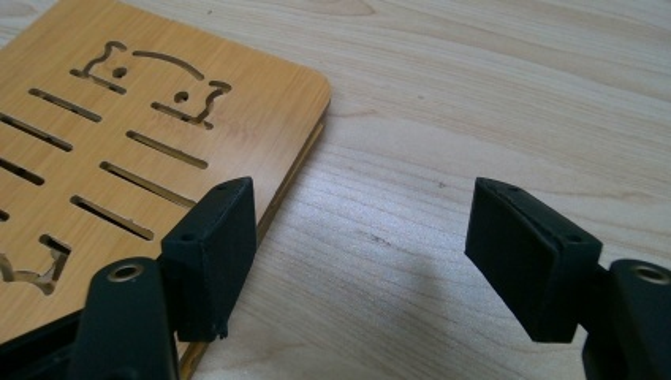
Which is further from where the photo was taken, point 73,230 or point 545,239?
point 73,230

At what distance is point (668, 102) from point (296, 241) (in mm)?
179

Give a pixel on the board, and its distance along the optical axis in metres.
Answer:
[119, 135], 0.135 metres

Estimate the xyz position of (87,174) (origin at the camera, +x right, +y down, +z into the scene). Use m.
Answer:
(-0.092, -0.005, 0.127)

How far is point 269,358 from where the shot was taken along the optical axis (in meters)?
0.110

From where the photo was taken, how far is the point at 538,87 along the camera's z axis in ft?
0.520

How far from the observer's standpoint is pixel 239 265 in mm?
84

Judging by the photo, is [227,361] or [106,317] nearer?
[106,317]

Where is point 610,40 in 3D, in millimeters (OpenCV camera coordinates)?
(139, -75, 172)

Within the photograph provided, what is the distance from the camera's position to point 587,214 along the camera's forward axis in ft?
0.435

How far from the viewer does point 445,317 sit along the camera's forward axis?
0.380ft

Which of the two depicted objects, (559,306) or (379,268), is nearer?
(559,306)

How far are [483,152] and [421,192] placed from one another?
1.31 inches

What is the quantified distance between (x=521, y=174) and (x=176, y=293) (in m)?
0.132

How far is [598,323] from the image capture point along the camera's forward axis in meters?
0.063

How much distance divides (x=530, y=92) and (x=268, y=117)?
0.119m

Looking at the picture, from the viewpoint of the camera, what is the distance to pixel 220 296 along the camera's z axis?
73 mm

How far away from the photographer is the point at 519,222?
0.074 meters
